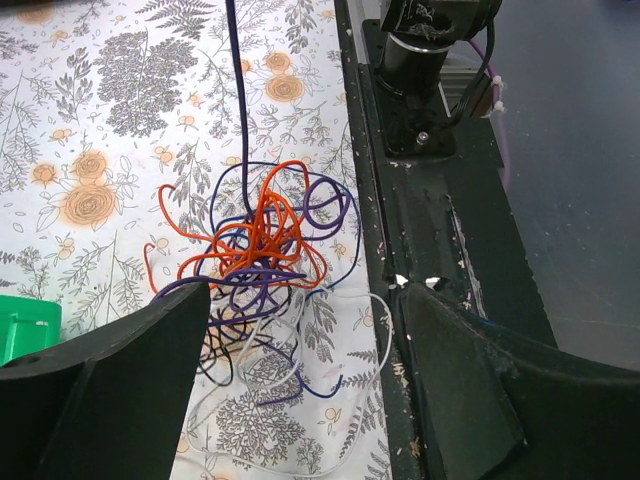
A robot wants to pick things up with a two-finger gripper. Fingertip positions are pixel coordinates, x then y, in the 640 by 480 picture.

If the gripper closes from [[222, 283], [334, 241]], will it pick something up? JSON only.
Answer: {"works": false, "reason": "slips"}

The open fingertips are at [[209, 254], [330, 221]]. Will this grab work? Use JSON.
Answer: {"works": true}

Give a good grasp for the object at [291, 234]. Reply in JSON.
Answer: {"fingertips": [[217, 249], [322, 222]]}

